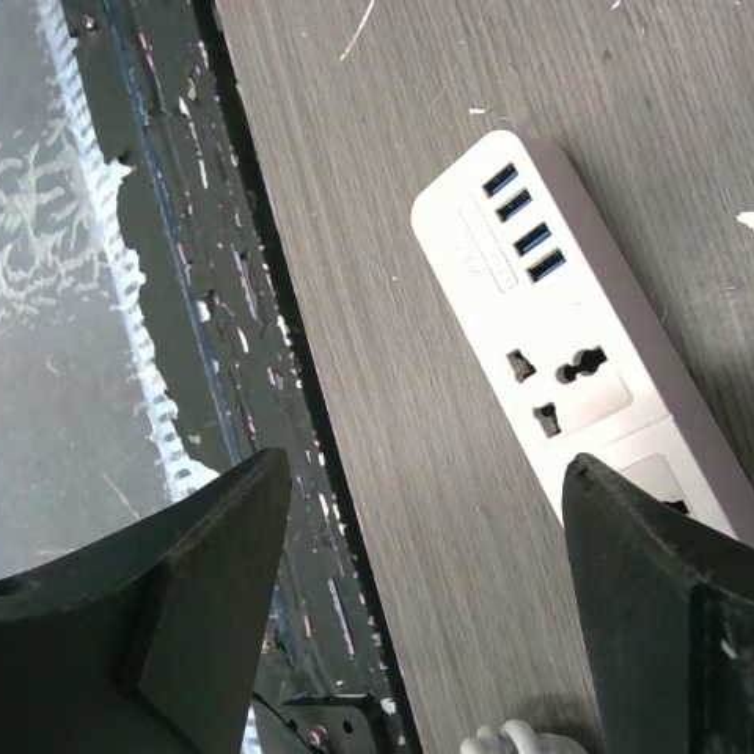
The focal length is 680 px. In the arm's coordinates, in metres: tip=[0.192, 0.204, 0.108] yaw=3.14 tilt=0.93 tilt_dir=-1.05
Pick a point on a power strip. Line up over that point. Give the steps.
Power strip: pixel (583, 368)
Spot straight below the gripper: (555, 422)
Error right in the picture ≈ 0.007 m
Error up in the picture ≈ 0.017 m
Picture right, in the arm's axes = (cos(yaw), sin(yaw)) = (cos(3.14), sin(3.14)) = (-1.000, 0.002)
Picture up, in the arm's axes = (-sin(yaw), cos(yaw)) = (-0.002, -1.000)
Move = error right × picture right + error up × picture up = 0.007 × (-1.000, 0.002) + 0.017 × (-0.002, -1.000) = (-0.007, -0.017) m
Target = tip + move = (0.192, 0.204) + (-0.007, -0.017) = (0.185, 0.187) m
Length of the move = √((-0.007)² + (-0.017)²) = 0.018 m
Lined up before moving (within 0.02 m)? 0.018 < 0.02, so yes
